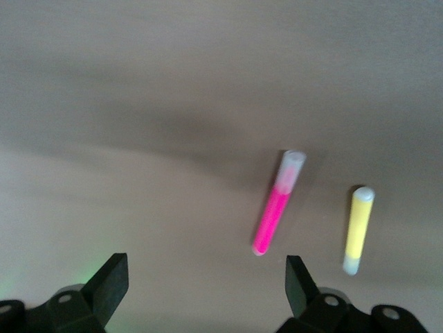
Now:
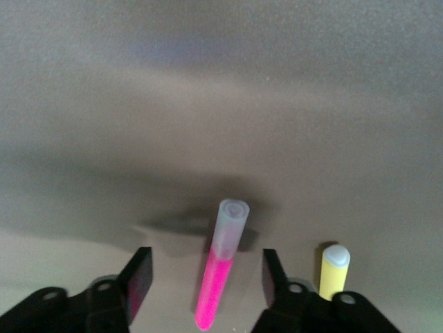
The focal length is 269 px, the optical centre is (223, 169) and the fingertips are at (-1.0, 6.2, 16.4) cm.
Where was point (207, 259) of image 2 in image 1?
[270, 193]
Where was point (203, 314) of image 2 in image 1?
[262, 238]
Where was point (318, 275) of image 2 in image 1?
[348, 209]
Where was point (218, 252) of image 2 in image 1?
[280, 188]
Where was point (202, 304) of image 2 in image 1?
[262, 231]
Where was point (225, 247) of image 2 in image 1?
[285, 183]
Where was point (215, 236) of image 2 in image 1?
[279, 175]
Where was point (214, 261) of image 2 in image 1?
[275, 195]
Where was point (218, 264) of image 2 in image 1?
[279, 197]
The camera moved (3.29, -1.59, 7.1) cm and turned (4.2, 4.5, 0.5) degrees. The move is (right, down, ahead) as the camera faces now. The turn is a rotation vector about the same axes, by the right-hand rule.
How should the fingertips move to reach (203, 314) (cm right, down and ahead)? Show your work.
Match in image 1: (262, 238)
Lens distortion: small
Corrected for the turn = (262, 238) rotated by (-4.2, -4.5, -0.5) degrees = (242, 259)
Parallax in y = 259 − 314 = -55 px
Pixels from centre = 259 − 169 = 90 px
Depth = (focal length × move down − pixels from centre × move ahead) / parallax = (269 × (-1.59) − 90 × 7.1) / (-55) = (-427.71 − 639) / (-55) = -1066.71 / (-55) = 19.4 cm
Right of the camera = (x − centre x) × depth / focal length = (203 − 223) × 19.4 / 269 = -1.4 cm
Down from the camera = (y − centre y) × depth / focal length = (314 − 169) × 19.4 / 269 = 10.5 cm
Offset = (right, down, depth) − fingertips = (-1.4, 10.5, 19.4) − (-1.0, 6.2, 16.4) = (-0.4, 4.3, 3.0) cm
Between the fingers? no
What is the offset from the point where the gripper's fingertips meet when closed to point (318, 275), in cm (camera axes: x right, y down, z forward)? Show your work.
Match in image 1: (348, 209)
Lens distortion: small
Corrected for the turn = (348, 209) rotated by (-4.2, -4.5, -0.5) degrees = (325, 227)
Parallax in y = 227 − 275 = -48 px
Pixels from centre = 227 − 169 = 58 px
Depth = (focal length × move down − pixels from centre × move ahead) / parallax = (269 × (-1.59) − 58 × 7.1) / (-48) = (-427.71 − 411.8) / (-48) = -839.51 / (-48) = 17.5 cm
Right of the camera = (x − centre x) × depth / focal length = (318 − 223) × 17.5 / 269 = 6.2 cm
Down from the camera = (y − centre y) × depth / focal length = (275 − 169) × 17.5 / 269 = 6.9 cm
Offset = (right, down, depth) − fingertips = (6.2, 6.9, 17.5) − (-1.0, 6.2, 16.4) = (7.2, 0.7, 1.1) cm
Between the fingers? no
